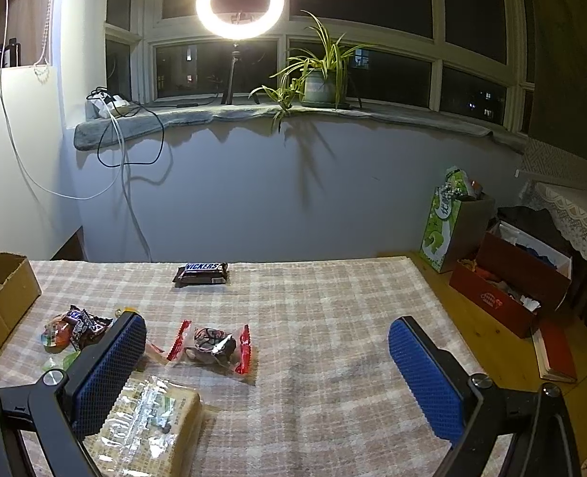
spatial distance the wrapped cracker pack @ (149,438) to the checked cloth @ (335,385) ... 18.3 cm
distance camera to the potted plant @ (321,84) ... 69.9 cm
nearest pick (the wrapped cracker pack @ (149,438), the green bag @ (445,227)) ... the wrapped cracker pack
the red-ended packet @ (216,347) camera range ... 27.3 cm
